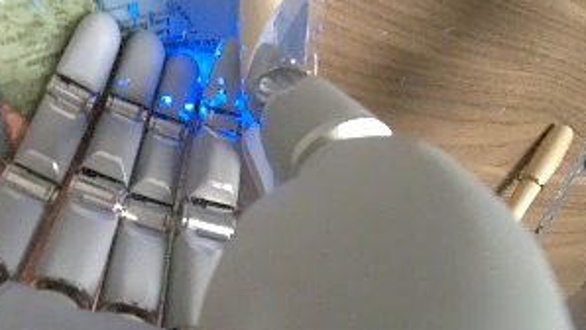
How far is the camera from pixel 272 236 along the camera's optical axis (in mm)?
61

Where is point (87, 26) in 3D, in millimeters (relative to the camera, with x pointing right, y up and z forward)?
(-63, 40, 127)

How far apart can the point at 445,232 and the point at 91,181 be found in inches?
3.16

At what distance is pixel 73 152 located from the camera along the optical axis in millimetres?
104

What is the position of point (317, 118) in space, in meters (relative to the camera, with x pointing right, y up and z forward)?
(0.003, 0.008, 0.089)

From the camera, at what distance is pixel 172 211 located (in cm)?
11.2

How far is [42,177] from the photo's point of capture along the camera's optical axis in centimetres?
9.4

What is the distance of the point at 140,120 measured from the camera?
0.388 ft

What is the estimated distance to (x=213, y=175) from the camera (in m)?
0.117

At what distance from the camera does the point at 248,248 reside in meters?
0.061

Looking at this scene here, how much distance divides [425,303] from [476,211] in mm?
14

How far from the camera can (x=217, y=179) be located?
0.385 ft

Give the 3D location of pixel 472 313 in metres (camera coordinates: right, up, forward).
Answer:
(0.018, -0.015, 0.053)

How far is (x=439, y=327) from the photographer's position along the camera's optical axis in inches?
2.05
